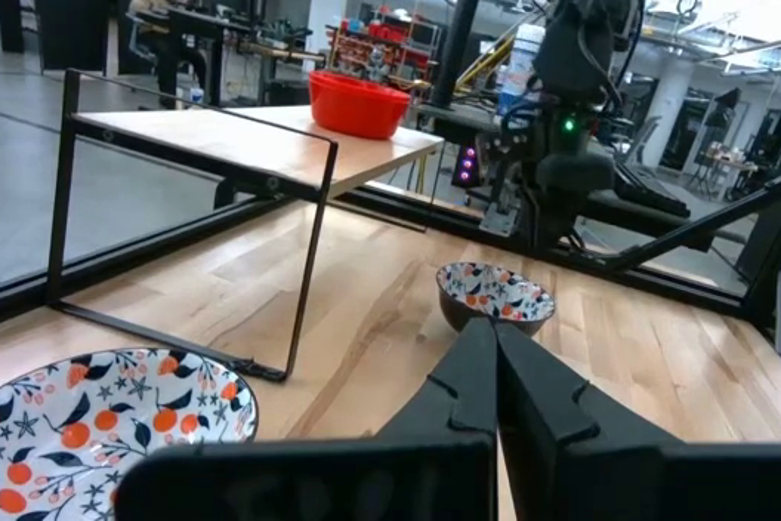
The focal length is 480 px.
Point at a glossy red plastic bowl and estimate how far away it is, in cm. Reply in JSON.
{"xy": [357, 107], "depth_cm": 68.3}
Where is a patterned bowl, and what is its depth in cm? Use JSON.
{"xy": [77, 418], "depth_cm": 28.7}
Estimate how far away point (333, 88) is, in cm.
66.7
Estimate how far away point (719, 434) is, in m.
0.557
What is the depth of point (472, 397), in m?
0.070
